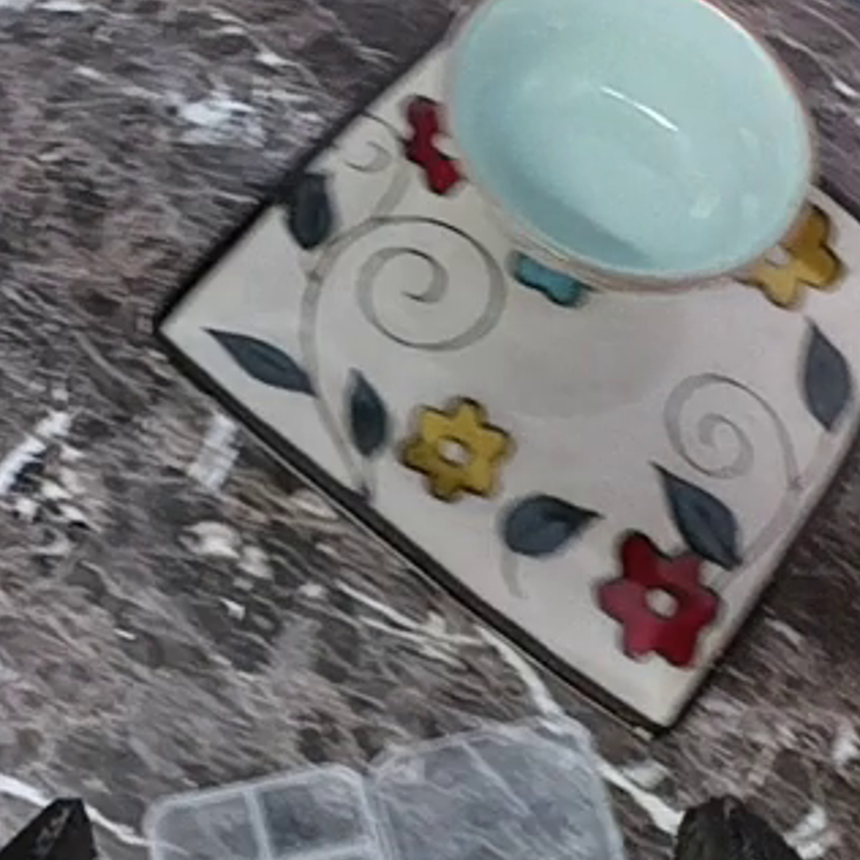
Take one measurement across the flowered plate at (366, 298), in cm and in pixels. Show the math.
Actual span ≈ 20.5 cm
Edges: (316, 153), (804, 518)
Span in the image = √((804 − 316)² + (518 − 153)²) = 609 px
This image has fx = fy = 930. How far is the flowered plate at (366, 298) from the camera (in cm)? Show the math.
Distance = focal length × actual span / span in the image = 930 × 20.5 / 609 = 31.3 cm
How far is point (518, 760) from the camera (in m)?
0.271
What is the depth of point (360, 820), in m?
0.261
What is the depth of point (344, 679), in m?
0.276
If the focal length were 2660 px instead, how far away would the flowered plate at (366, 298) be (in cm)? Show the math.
Distance = focal length × actual span / span in the image = 2660 × 20.5 / 609 = 89.5 cm
